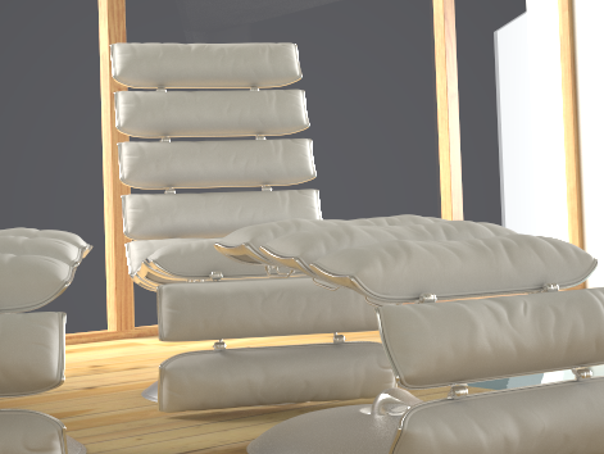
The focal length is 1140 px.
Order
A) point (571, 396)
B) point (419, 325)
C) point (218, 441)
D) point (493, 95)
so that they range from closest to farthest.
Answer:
1. point (419, 325)
2. point (571, 396)
3. point (218, 441)
4. point (493, 95)

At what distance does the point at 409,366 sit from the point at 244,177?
1.57 metres

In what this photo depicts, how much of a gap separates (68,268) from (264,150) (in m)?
1.30

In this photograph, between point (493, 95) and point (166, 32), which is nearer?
point (166, 32)

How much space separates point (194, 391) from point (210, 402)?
0.05 m

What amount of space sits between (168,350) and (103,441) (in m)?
1.57

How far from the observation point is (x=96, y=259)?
425 centimetres

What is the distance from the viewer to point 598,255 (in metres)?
6.09

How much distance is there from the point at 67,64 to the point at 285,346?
1.97 meters

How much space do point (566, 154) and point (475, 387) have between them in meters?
3.46

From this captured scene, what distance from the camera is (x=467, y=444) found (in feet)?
5.84

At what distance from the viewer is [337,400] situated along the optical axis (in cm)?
274

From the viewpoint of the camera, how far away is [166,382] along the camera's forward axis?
8.28 feet

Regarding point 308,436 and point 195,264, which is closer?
point 308,436

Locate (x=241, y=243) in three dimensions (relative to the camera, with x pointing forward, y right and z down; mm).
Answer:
(2108, -112, 29)

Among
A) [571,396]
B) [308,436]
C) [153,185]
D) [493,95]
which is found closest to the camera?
[571,396]

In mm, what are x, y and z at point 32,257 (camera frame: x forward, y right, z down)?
(1958, -468, 53)

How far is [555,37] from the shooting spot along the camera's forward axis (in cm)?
608

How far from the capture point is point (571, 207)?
6.14 m

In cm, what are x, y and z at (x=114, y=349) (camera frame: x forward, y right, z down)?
(396, -65, 43)

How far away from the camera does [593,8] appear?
6050 mm

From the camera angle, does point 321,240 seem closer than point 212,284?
Yes

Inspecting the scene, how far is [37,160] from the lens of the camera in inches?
161
